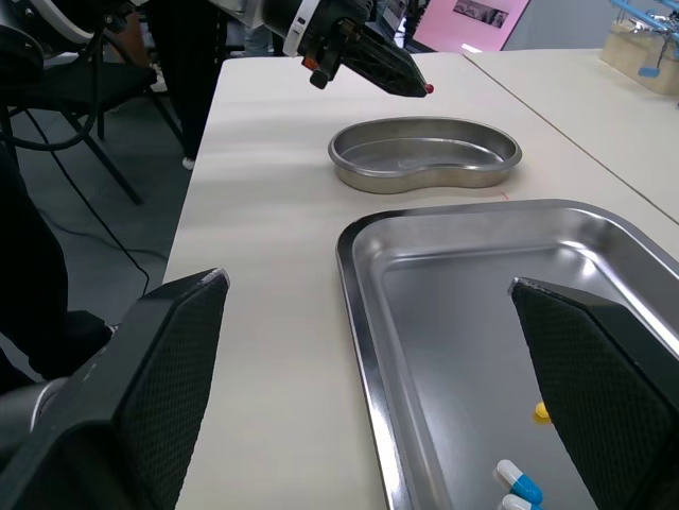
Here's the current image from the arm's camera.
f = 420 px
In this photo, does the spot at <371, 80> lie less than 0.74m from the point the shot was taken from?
yep
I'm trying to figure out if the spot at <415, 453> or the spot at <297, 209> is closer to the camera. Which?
the spot at <415, 453>
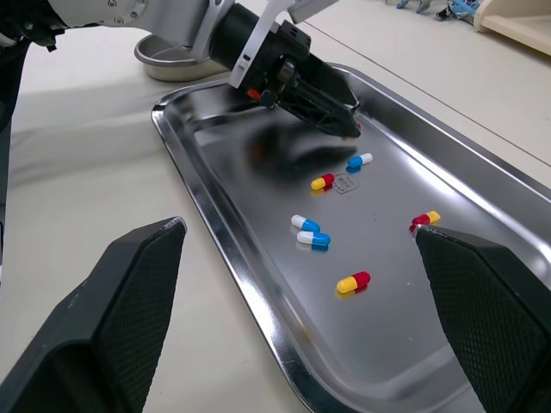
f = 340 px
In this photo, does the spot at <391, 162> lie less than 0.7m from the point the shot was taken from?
yep
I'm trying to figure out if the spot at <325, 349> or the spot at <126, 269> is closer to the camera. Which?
the spot at <126, 269>
